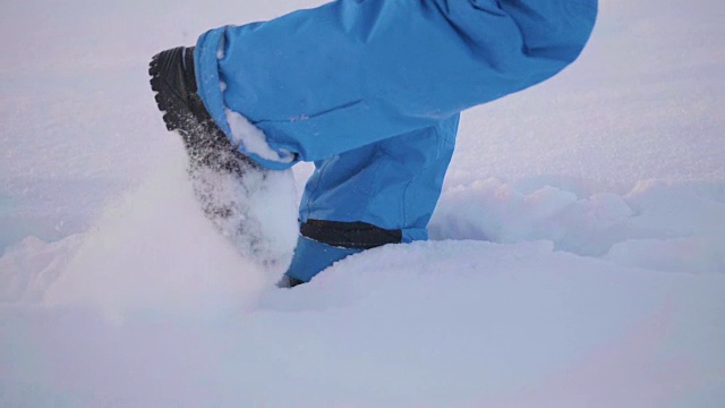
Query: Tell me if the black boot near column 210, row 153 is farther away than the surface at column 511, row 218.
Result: No
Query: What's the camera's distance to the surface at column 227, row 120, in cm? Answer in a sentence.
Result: The surface at column 227, row 120 has a depth from the camera of 110.1 centimetres.
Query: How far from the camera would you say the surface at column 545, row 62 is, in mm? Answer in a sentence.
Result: The surface at column 545, row 62 appears at a camera distance of 1082 millimetres.
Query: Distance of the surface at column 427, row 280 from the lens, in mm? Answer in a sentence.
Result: From the lens, the surface at column 427, row 280 is about 1159 millimetres away.
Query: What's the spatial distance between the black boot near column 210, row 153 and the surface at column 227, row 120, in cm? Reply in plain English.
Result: Straight-line distance, the black boot near column 210, row 153 to the surface at column 227, row 120: 6.3 centimetres.
